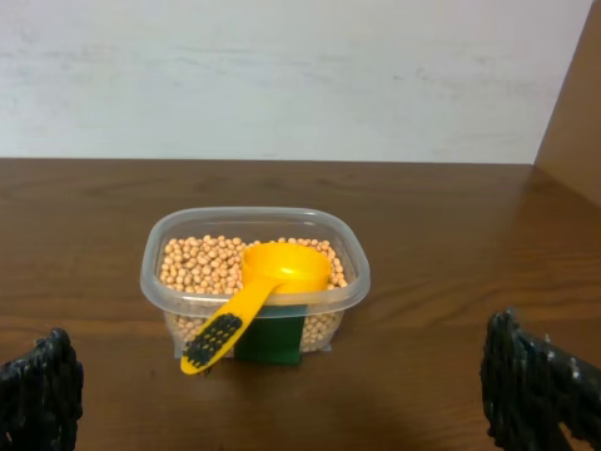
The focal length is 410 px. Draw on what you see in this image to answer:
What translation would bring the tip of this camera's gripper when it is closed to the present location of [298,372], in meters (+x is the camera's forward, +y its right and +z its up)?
(0.202, 0.006, -0.073)

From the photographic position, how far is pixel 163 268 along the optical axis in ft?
0.936

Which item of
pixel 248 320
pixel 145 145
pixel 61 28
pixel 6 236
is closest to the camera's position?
pixel 248 320

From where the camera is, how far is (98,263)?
0.374 metres

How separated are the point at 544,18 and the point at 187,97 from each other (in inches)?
20.34

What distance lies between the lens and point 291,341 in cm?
28.6

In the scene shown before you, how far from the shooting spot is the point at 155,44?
1.663 ft

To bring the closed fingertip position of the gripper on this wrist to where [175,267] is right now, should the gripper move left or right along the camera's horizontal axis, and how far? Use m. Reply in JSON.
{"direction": "left", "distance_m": 0.084}

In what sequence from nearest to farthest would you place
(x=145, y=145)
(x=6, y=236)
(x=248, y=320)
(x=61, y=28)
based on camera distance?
(x=248, y=320)
(x=6, y=236)
(x=61, y=28)
(x=145, y=145)

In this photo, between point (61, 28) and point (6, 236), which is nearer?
point (6, 236)

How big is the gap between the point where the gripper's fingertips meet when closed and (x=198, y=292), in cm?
19.0

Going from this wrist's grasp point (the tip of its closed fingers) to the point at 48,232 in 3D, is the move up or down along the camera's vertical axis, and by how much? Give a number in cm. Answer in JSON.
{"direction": "up", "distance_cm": 2.7}

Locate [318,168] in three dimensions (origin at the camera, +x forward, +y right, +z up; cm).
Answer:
(61.3, 2.6, 8.5)

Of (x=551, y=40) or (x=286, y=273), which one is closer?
(x=286, y=273)

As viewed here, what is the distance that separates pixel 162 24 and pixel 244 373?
437mm

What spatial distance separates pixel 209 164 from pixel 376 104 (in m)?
0.262

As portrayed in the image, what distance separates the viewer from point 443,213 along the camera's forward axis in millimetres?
530

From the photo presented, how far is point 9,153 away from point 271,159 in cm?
37.5

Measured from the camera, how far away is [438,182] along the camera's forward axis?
615 millimetres

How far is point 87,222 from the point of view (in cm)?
42.9

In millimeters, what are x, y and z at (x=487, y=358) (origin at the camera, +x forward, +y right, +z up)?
(91, 40, -29)

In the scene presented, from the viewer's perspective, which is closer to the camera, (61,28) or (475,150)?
(61,28)

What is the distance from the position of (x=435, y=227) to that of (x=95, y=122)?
46.9 centimetres

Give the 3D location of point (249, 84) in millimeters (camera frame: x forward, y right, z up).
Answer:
(558, -71, 196)

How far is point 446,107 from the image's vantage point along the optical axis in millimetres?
637

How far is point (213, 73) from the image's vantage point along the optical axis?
540mm

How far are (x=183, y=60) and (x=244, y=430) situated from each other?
45.6 centimetres
